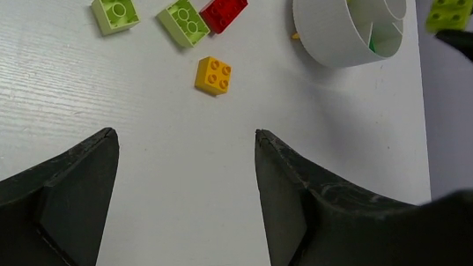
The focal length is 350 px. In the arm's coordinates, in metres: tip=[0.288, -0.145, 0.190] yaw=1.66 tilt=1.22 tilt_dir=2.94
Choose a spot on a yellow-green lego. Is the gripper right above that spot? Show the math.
Yellow-green lego: pixel (113, 9)
Spot straight below the gripper: (62, 157)
Offset right in the image ~ 0.024 m
Offset up in the image ~ 0.131 m
Image right, in the arm's axes = (cos(yaw), sin(yaw)) = (cos(1.66), sin(1.66)) = (-0.089, 0.996)
Image up, in the arm's axes = (-sin(yaw), cos(yaw)) = (-0.996, -0.089)
Move = offset right * image right + offset up * image up = 0.024 * (-0.089, 0.996) + 0.131 * (-0.996, -0.089) = (-0.133, 0.012) m
Target = tip + move = (0.288, -0.145) + (-0.133, 0.012) = (0.155, -0.133) m
Distance to move = sqrt((-0.133)**2 + 0.012**2) = 0.134 m
Lined up (within 0.02 m)? 0.134 >= 0.02, so no
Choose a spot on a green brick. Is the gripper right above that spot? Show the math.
Green brick: pixel (181, 20)
Spot straight below the gripper: (62, 157)
Offset right in the image ~ 0.098 m
Offset up in the image ~ 0.142 m
Image right, in the arm's axes = (cos(yaw), sin(yaw)) = (cos(1.66), sin(1.66)) = (-0.089, 0.996)
Image up, in the arm's axes = (-sin(yaw), cos(yaw)) = (-0.996, -0.089)
Move = offset right * image right + offset up * image up = 0.098 * (-0.089, 0.996) + 0.142 * (-0.996, -0.089) = (-0.150, 0.085) m
Target = tip + move = (0.288, -0.145) + (-0.150, 0.085) = (0.138, -0.060) m
Distance to move = sqrt((-0.150)**2 + 0.085**2) = 0.172 m
Lined up (within 0.02 m)? 0.172 >= 0.02, so no
